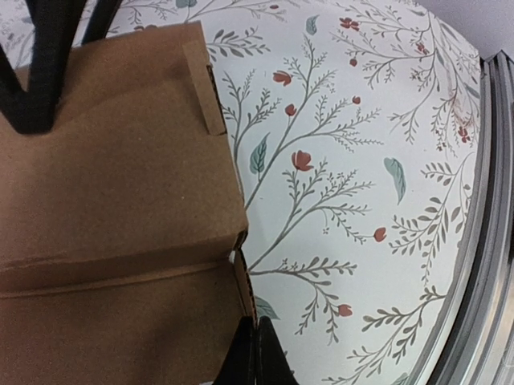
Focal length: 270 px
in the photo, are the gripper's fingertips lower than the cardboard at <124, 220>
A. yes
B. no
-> A
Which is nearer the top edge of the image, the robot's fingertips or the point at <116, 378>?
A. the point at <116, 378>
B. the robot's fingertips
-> B
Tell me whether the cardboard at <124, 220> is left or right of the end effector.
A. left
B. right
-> A
